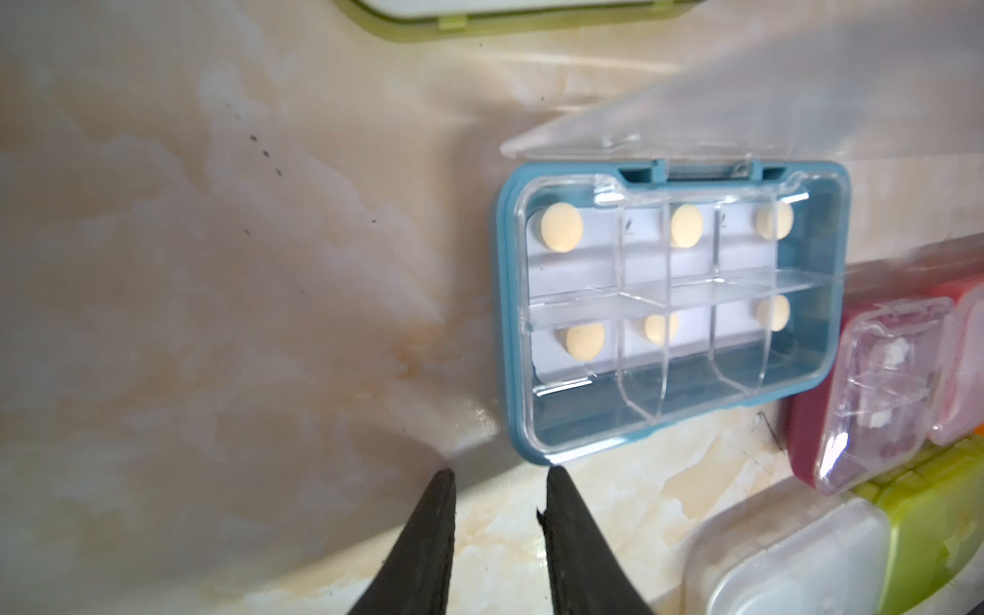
**Question:** How much should the claw move across and up or down to aim at the blue pillbox at (671, 313)?
**Answer:** right 0.052 m / up 0.039 m

**Question:** Approach-axis distance from fingertips to the blue pillbox at (671, 313), please.
**Answer:** around 0.026 m

